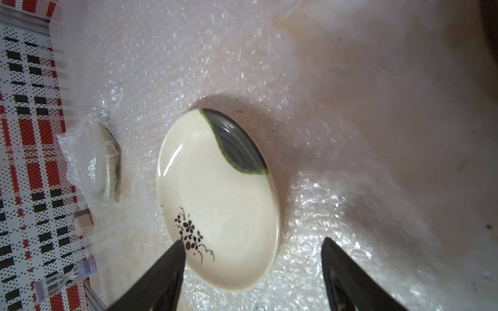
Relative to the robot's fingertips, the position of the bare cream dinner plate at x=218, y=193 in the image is higher.
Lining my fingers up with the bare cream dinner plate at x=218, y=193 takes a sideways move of 3.1cm to the left.
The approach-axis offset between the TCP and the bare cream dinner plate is 7.0cm.
